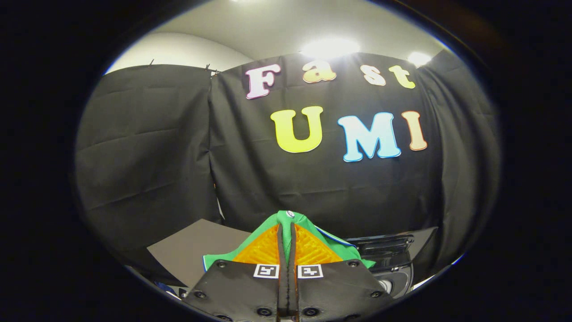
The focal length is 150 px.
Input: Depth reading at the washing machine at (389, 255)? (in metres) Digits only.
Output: 0.262
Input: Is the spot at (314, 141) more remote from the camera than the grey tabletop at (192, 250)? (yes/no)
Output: Yes.
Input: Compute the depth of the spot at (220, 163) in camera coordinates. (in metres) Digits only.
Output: 0.937
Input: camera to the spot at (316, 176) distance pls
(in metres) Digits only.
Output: 0.864
